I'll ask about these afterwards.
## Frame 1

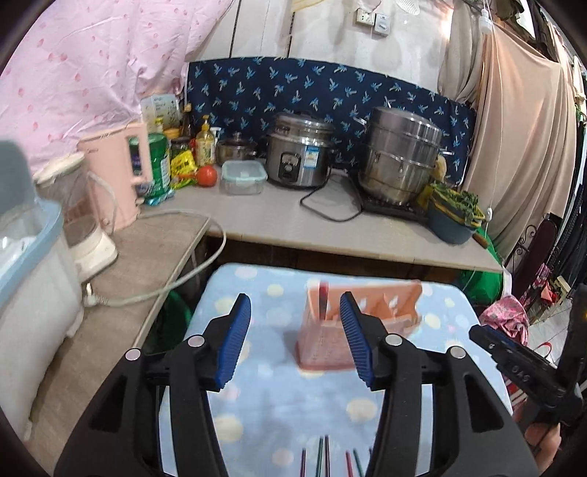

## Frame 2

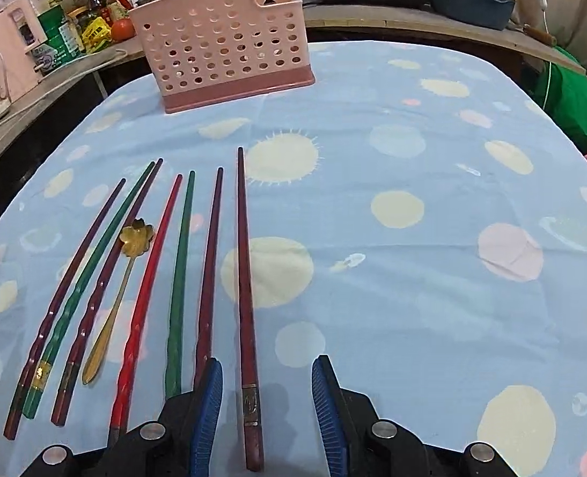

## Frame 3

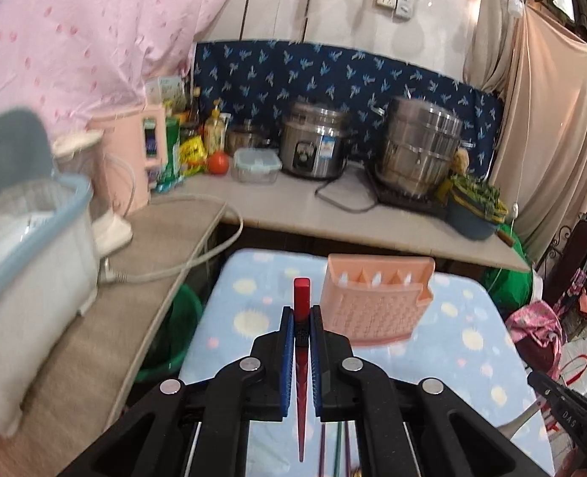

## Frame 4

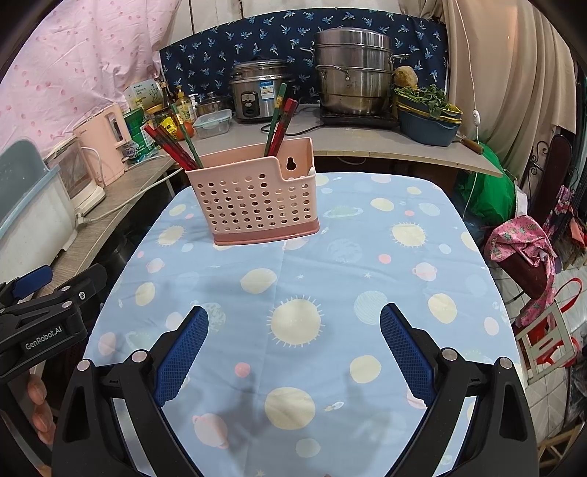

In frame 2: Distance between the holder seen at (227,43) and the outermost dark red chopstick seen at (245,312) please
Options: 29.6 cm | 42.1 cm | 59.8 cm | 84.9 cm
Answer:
29.6 cm
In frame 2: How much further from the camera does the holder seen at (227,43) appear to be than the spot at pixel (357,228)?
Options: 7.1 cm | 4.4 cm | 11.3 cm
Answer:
11.3 cm
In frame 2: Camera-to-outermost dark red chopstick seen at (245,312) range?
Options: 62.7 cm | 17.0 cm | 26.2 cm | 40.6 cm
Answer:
17.0 cm
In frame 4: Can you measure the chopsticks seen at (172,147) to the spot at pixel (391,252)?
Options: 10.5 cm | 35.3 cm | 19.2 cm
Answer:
35.3 cm
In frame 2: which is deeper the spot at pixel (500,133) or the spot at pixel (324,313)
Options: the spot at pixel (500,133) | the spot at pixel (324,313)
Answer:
the spot at pixel (500,133)
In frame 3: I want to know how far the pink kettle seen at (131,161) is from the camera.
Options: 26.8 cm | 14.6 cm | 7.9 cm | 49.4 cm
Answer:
49.4 cm
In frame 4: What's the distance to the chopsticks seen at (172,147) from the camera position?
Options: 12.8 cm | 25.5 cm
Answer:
25.5 cm
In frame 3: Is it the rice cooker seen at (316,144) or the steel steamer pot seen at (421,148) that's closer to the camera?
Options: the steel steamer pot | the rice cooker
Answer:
the steel steamer pot
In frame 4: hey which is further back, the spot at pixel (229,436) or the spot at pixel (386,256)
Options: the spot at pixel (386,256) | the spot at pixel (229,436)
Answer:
the spot at pixel (386,256)
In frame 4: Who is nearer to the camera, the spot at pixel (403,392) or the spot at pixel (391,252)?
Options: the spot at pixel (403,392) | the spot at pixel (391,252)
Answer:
the spot at pixel (403,392)
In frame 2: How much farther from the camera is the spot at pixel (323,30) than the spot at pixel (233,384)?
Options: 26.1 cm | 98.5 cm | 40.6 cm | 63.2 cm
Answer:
40.6 cm
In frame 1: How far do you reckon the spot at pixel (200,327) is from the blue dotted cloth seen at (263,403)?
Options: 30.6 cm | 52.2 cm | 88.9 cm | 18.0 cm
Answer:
18.0 cm
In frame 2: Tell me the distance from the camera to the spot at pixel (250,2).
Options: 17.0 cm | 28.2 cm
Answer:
28.2 cm
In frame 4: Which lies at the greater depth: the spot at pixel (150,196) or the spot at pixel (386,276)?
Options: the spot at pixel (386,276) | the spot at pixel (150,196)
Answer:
the spot at pixel (150,196)
